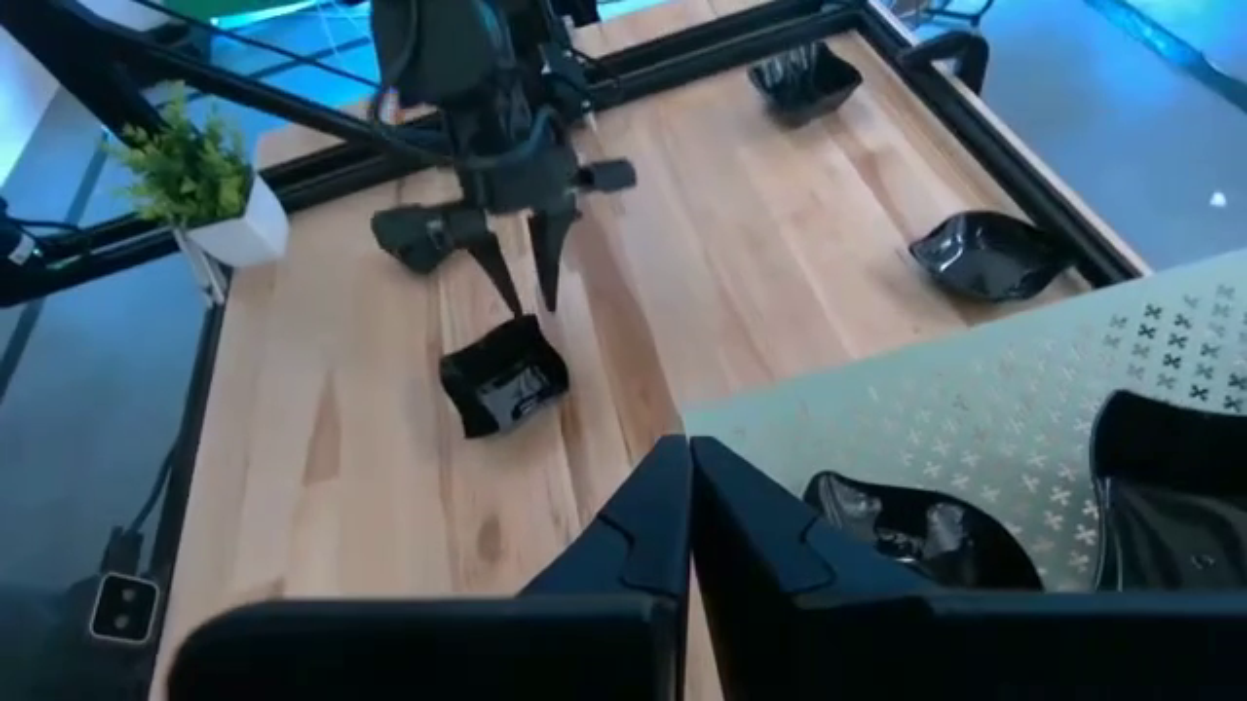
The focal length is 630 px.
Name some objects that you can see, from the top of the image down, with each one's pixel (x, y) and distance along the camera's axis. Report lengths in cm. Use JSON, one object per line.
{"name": "black plastic bowl", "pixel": [803, 84], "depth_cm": 62.1}
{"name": "green potted plant", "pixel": [201, 184], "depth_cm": 57.1}
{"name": "white square plant pot", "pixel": [254, 238], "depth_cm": 62.8}
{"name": "black plastic bowl", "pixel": [986, 256], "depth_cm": 47.3}
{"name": "black plastic bowl", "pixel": [511, 372], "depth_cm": 49.5}
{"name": "green perforated board", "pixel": [998, 417], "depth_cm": 26.3}
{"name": "black plastic bowl", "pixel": [1171, 481], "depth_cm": 22.5}
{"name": "black plastic bowl", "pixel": [944, 538], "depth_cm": 22.0}

